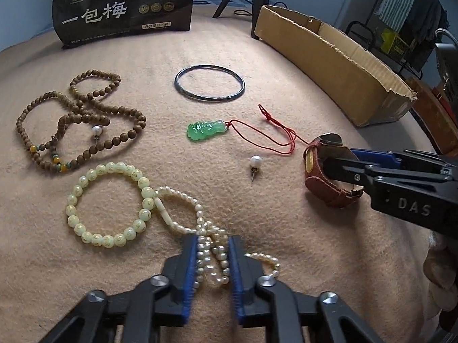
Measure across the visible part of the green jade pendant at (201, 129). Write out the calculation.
Physical size ≈ 3.2 cm
Edge pixels: (186, 135), (225, 122)
Size in pixels = √((225 - 186)² + (135 - 122)²) = 41 px
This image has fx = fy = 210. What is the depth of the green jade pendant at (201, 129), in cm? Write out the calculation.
Distance from the camera = focal length · physical size / size in pixels = 210 · 3.2 / 41 = 16.4 cm
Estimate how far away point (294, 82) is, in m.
0.218
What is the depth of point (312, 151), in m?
0.143
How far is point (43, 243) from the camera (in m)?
0.103
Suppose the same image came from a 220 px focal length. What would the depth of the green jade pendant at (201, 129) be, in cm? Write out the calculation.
Distance from the camera = focal length · physical size / size in pixels = 220 · 3.2 / 41 = 17.2 cm
